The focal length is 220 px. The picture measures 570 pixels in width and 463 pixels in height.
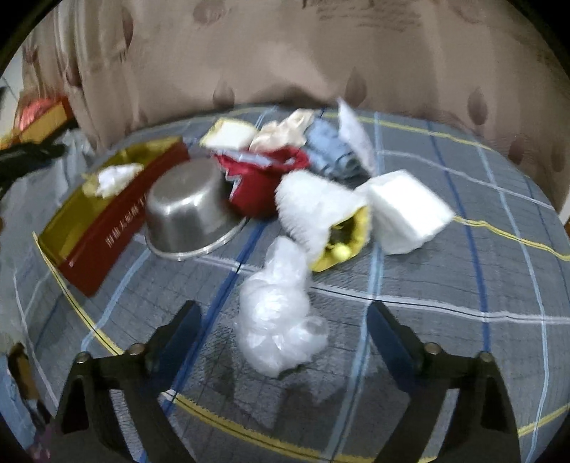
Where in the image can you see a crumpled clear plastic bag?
[278, 320]

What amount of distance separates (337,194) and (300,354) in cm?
10.2

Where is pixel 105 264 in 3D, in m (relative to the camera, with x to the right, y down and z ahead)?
(-0.185, 0.023, 0.171)

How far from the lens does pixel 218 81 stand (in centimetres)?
37.1

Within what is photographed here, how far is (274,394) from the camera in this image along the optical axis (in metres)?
0.107

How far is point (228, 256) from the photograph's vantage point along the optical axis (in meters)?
0.178

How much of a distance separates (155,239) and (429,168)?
34.1 cm

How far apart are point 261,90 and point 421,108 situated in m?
0.324

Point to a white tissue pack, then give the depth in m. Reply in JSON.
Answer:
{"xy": [406, 210], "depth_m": 0.135}

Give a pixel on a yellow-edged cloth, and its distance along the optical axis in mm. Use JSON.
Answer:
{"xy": [231, 135], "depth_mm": 289}

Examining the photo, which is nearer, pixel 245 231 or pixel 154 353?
pixel 154 353

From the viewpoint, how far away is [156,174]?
0.735ft

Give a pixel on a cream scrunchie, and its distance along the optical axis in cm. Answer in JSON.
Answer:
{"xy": [281, 130], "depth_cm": 23.4}

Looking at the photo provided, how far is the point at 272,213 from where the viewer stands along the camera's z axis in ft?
0.650

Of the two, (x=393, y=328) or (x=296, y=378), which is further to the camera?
(x=296, y=378)

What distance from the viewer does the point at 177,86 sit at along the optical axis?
0.380 metres

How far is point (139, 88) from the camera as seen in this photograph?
0.388 metres

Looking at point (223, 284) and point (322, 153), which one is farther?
point (322, 153)

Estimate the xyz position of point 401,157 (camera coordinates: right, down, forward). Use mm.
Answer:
(162, -116, 256)

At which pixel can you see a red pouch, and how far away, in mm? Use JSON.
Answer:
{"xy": [264, 181], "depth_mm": 178}

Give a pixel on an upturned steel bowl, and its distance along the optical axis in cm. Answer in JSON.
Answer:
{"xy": [185, 210], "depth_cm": 17.1}

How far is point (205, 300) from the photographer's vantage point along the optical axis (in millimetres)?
152

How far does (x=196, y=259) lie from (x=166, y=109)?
1.662 ft
